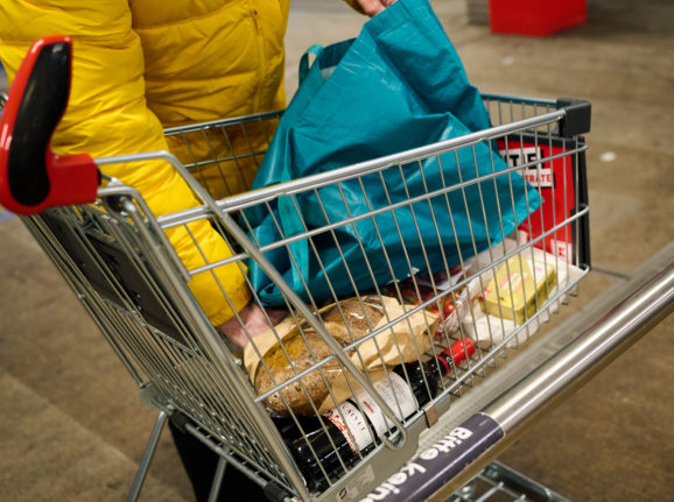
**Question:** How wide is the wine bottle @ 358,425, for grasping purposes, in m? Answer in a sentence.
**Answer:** To fit around the wine bottle @ 358,425, the fingers should spread 0.067 m.

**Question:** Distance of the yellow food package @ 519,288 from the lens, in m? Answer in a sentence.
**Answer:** The camera sees the yellow food package @ 519,288 at a depth of 1.601 m.

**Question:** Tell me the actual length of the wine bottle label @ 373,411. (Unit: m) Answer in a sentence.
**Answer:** The longest visible dimension of the wine bottle label @ 373,411 is 0.109 m.

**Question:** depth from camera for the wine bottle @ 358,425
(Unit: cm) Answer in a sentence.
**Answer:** The z-distance from the camera to the wine bottle @ 358,425 is 140.9 cm.

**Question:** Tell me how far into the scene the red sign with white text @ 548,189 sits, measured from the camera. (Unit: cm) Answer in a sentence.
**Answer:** The range from the camera to the red sign with white text @ 548,189 is 165.6 cm.

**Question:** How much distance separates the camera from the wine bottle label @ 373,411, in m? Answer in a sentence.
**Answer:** The z-distance from the camera to the wine bottle label @ 373,411 is 1.421 m.

